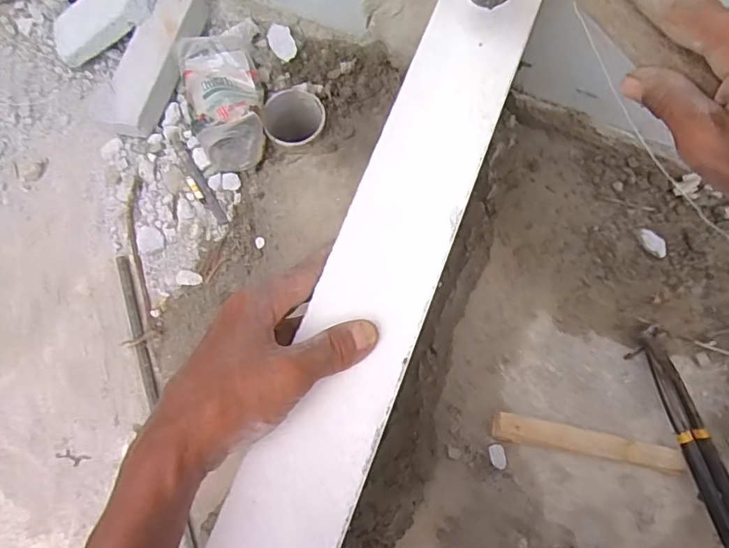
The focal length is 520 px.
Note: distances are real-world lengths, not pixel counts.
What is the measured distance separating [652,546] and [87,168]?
0.740 metres

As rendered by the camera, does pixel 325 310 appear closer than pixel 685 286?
Yes

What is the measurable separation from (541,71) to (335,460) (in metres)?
0.466

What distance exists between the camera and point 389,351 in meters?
0.335

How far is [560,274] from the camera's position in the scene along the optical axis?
581 millimetres

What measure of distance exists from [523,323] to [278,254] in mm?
283

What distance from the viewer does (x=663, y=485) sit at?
0.515 metres

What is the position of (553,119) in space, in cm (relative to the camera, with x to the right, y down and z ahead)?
(22.1, -18.1, 61.1)

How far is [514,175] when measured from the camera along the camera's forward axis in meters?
0.612

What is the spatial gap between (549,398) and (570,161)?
282 mm

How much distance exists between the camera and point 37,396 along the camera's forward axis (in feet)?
1.856

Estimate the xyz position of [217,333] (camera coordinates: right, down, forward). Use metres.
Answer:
(-0.083, 0.033, 0.296)

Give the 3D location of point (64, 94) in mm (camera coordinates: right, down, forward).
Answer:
(-383, -230, 666)

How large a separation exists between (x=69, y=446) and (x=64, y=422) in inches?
1.04

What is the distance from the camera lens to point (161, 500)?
259mm

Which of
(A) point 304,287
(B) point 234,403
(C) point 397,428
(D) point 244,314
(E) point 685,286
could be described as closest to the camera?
(B) point 234,403

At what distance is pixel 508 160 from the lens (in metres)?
0.610

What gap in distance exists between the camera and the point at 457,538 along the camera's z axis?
51.1 centimetres

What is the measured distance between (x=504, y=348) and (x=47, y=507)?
1.659 feet

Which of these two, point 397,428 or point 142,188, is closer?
point 397,428

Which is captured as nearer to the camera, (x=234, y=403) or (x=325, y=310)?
(x=234, y=403)

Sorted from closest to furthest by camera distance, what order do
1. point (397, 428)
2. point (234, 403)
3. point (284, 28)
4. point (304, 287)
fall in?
point (234, 403) < point (304, 287) < point (397, 428) < point (284, 28)

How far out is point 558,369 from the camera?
548 millimetres
